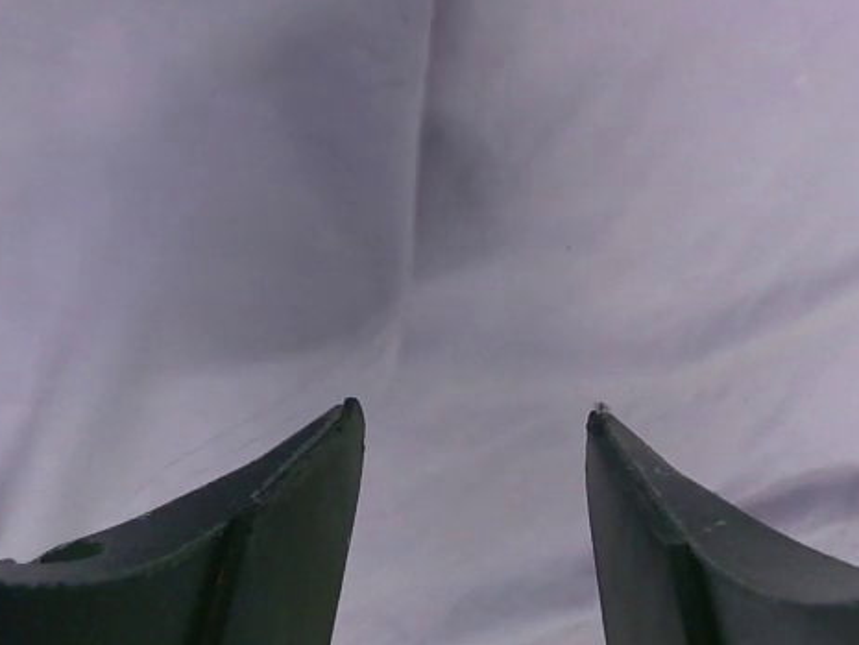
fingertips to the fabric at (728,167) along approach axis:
9.3 centimetres
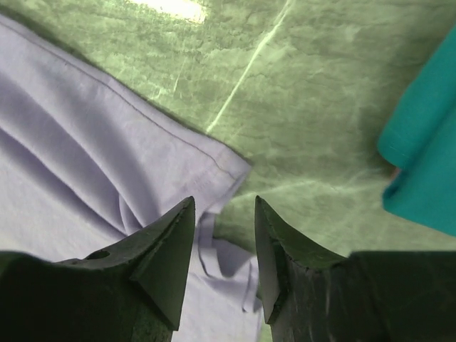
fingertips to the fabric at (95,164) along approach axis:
4.4 centimetres
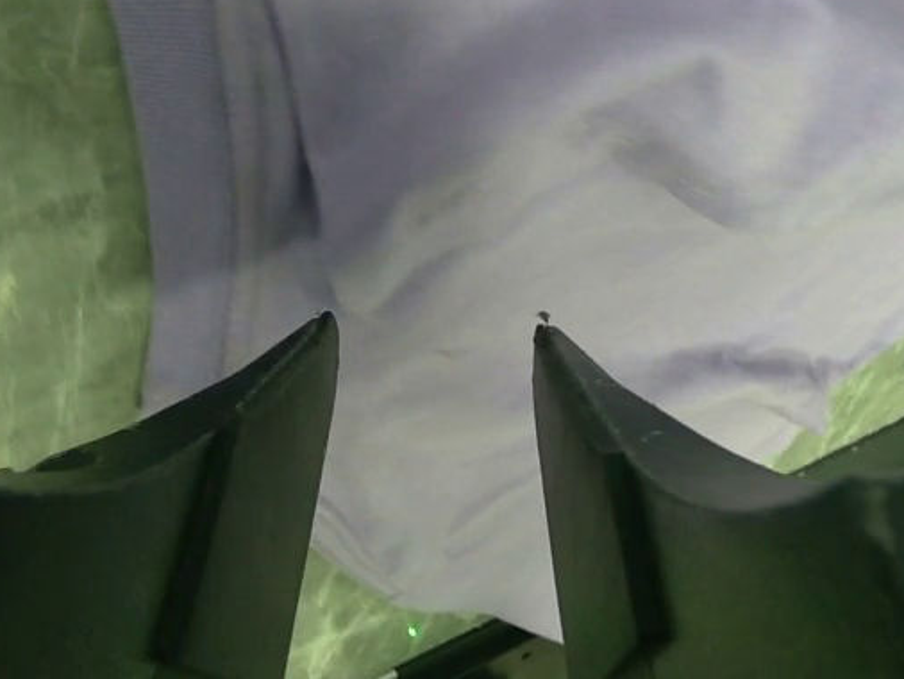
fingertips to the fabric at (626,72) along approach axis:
8.0 centimetres
